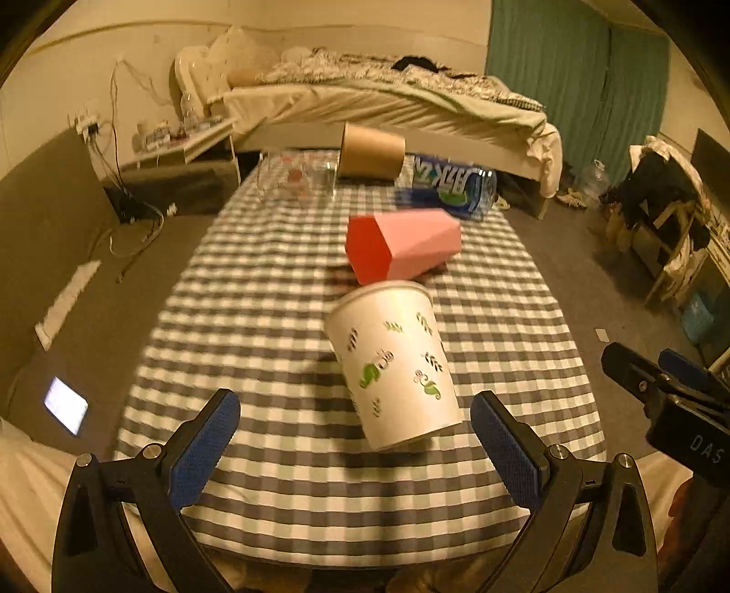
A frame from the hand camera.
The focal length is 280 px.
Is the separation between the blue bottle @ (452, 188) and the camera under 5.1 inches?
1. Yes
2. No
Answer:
2. No
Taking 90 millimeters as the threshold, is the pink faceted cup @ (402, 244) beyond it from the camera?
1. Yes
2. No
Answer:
1. Yes
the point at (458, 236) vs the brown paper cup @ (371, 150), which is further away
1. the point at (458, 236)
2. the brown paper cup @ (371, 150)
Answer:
2. the brown paper cup @ (371, 150)
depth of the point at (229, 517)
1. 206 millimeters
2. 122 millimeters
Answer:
2. 122 millimeters
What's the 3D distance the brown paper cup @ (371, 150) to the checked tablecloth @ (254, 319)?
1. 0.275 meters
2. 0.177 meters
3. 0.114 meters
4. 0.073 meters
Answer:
1. 0.275 meters
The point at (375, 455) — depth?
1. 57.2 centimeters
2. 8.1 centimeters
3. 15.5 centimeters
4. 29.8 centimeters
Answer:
3. 15.5 centimeters
